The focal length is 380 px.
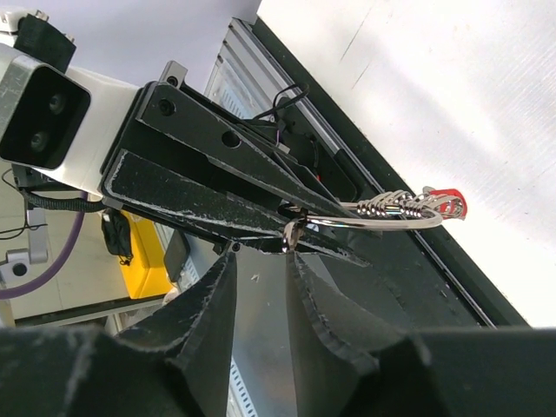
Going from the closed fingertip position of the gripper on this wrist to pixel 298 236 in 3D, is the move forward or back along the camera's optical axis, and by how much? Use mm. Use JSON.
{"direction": "forward", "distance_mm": 23}

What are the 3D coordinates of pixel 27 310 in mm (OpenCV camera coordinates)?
(-1592, 648, 2293)

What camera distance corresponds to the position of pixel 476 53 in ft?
1.141

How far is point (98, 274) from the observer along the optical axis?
8.608 ft

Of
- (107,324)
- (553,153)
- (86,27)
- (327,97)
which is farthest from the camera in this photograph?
(107,324)

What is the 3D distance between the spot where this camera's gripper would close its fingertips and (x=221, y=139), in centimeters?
6.3

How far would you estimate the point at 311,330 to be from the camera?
0.248ft

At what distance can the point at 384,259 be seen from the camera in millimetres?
438

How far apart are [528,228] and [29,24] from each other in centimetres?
36.9

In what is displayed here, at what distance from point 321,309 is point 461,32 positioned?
0.367m

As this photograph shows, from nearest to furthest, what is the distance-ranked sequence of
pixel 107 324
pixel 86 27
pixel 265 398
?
pixel 86 27
pixel 265 398
pixel 107 324

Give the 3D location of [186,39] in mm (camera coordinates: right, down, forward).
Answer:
(-159, -291, 640)

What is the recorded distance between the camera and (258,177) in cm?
17.7

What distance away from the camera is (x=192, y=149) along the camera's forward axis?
180mm

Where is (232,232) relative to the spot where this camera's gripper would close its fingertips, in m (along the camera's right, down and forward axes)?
(-0.016, -0.007, 0.039)

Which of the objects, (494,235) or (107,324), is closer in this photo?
(494,235)

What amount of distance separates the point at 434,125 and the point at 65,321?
266.8 cm

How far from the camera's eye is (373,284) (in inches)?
17.80

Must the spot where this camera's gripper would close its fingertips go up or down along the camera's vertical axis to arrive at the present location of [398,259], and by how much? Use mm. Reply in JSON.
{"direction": "down", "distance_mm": 38}

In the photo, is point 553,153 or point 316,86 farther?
point 316,86

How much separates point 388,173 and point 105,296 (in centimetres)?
261.0

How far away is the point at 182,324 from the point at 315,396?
3.0cm

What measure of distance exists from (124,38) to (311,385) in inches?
25.65

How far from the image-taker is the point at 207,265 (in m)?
0.780

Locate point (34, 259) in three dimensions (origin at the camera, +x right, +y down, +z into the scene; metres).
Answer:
(-0.467, 0.097, 0.694)

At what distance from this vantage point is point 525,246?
32.6 centimetres

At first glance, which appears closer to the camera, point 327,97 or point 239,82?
point 327,97
